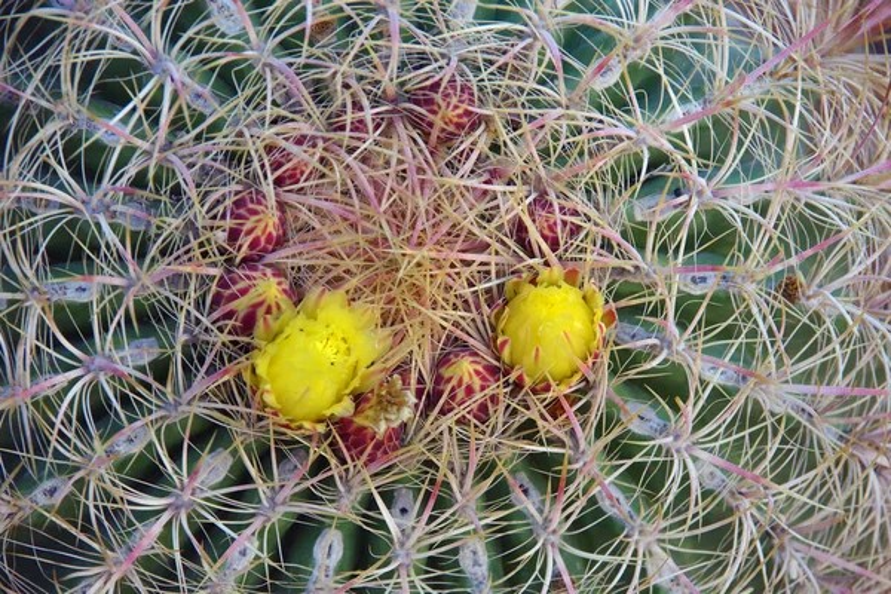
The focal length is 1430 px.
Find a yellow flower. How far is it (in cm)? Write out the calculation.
Pixel: (318, 360)
Edge pixels: (272, 410), (367, 308)
Apparent size = sqrt((367 - 272)^2 + (410 - 308)^2) = 139 px
True size: about 3.8 cm
Depth = focal length * true size / apparent size = 1430 * 3.8 / 139 = 39.1 cm
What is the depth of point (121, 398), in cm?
40.6
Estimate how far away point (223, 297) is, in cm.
39.7
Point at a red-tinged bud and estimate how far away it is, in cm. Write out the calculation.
Pixel: (376, 423)
Edge pixels: (345, 459), (406, 388)
Apparent size = sqrt((406 - 345)^2 + (459 - 388)^2) = 94 px
True size: about 2.6 cm
Depth = focal length * true size / apparent size = 1430 * 2.6 / 94 = 39.6 cm
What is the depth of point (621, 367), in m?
0.41
